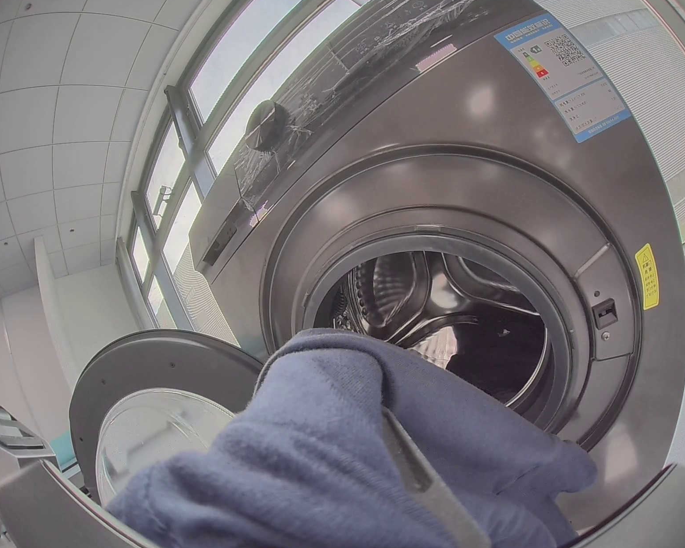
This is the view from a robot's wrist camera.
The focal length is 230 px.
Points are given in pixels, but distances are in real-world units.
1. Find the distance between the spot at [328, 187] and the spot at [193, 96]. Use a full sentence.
Taking depth into account, the spot at [328, 187] and the spot at [193, 96] are 213.9 centimeters apart.
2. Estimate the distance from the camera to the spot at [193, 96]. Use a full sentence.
From the viewpoint of this photo, the spot at [193, 96] is 137.6 centimeters away.
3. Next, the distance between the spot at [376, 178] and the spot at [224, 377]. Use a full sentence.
The distance of the spot at [376, 178] from the spot at [224, 377] is about 31.2 centimeters.
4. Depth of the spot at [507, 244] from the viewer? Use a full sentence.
In this image, the depth of the spot at [507, 244] is roughly 15.7 centimeters.
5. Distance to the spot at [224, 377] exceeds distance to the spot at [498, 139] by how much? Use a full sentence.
The extra depth of the spot at [224, 377] over the spot at [498, 139] is 14.7 centimeters.
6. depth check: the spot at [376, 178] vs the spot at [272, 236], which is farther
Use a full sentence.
Comparing how far the spot at [376, 178] and the spot at [272, 236] are from the camera, the farther is the spot at [272, 236].
